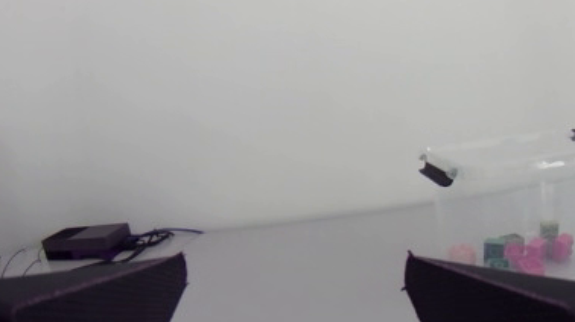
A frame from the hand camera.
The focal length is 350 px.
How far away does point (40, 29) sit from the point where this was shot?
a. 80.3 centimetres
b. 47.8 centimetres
a
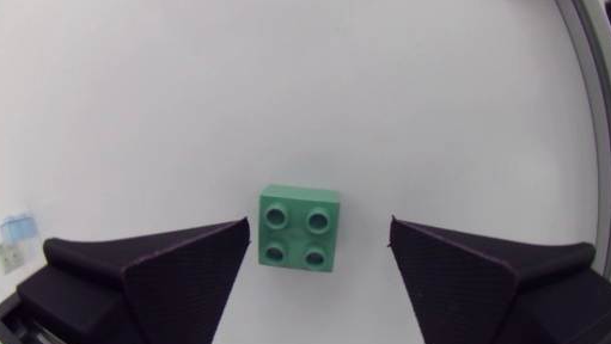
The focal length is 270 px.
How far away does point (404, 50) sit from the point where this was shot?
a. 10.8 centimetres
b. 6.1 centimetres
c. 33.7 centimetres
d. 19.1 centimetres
a
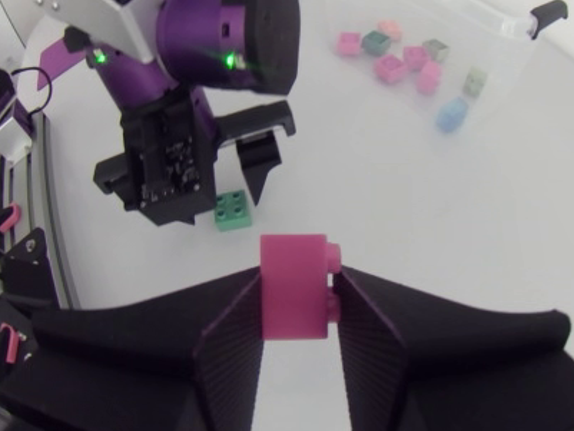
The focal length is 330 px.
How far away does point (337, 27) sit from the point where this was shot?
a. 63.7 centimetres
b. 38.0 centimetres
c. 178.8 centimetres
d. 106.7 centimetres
b
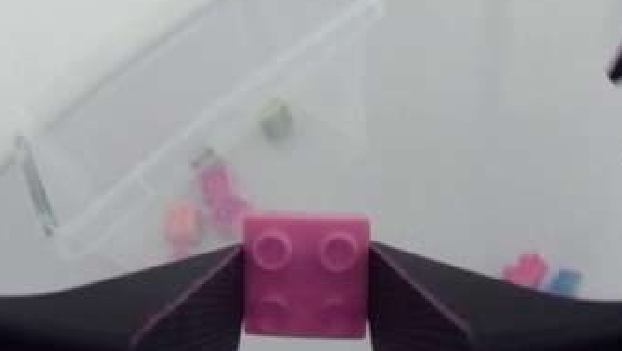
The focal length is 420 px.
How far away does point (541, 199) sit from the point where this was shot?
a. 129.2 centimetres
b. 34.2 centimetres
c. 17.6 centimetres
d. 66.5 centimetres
b
